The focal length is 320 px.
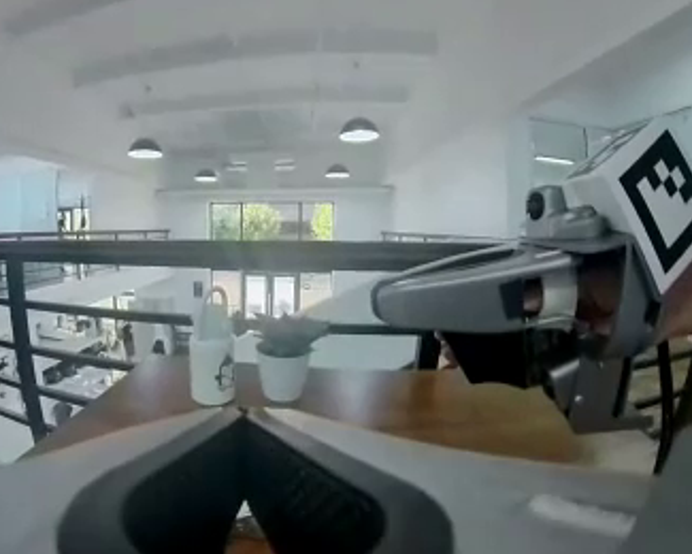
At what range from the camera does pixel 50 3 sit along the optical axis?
5.699 ft

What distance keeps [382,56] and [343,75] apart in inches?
23.18

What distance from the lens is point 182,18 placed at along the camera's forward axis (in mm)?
2707

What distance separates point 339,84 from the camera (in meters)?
4.250

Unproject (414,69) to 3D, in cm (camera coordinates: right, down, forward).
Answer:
(108.8, -280.4, 408.3)

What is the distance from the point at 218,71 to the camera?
366.0cm

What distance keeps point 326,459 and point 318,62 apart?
471.0 cm

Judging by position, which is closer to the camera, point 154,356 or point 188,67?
point 154,356

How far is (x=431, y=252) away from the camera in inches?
34.00

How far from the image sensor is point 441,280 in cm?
17.3

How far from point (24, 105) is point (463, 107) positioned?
6.121 metres

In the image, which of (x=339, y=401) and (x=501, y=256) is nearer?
(x=501, y=256)

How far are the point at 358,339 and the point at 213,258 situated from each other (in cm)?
46.1

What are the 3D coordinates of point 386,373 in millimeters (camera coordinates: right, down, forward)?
(96, 219, 746)

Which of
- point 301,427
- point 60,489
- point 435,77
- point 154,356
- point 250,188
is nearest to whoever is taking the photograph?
point 60,489

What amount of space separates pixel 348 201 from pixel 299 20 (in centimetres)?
308.4

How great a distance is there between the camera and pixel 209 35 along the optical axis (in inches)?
121.71

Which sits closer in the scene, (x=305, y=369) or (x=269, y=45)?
(x=305, y=369)

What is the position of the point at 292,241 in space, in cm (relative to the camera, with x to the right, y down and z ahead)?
(-13.5, -9.1, 82.4)

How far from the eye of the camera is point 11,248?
710 millimetres

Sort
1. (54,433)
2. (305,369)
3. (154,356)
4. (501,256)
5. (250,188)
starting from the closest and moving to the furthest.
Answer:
(501,256), (54,433), (305,369), (154,356), (250,188)

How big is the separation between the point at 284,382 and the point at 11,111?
16.303 ft

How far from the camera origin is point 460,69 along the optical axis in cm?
400.3
